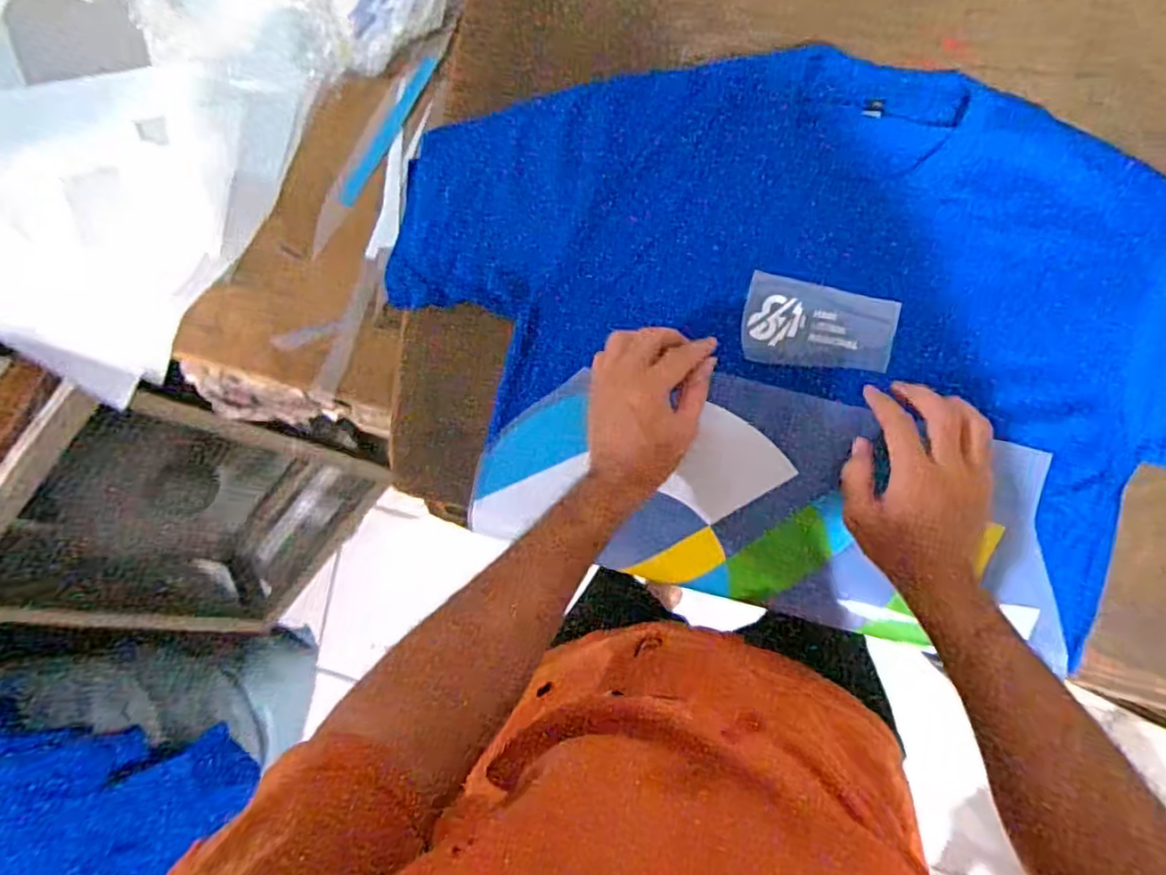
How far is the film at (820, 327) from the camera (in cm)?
54.5
